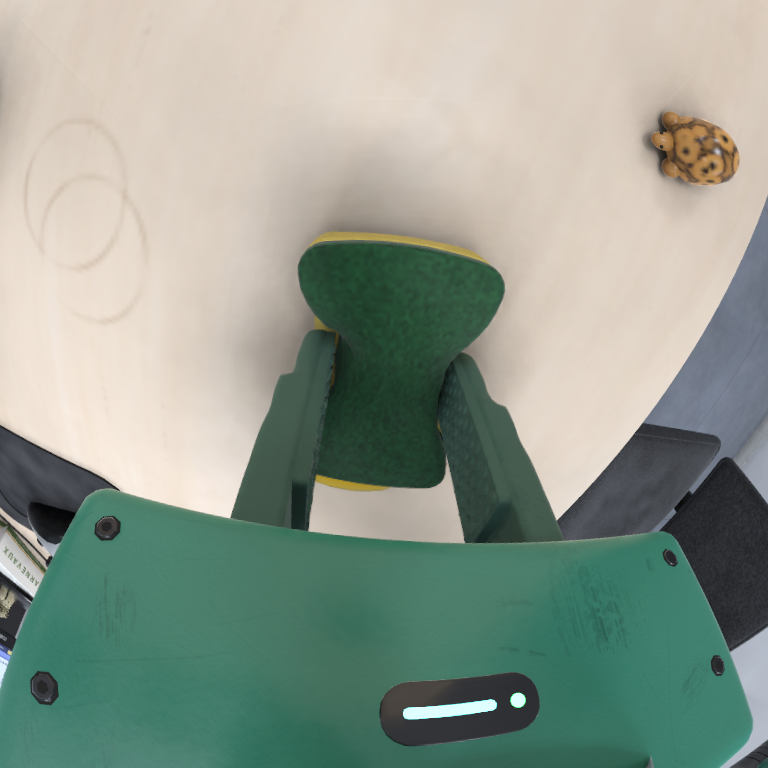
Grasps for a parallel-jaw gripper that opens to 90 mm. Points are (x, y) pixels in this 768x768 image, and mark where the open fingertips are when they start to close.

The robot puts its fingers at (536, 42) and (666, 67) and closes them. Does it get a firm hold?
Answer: No

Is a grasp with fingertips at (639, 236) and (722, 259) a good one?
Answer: No

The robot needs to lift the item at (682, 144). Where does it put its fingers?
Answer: [[675, 89], [684, 208]]

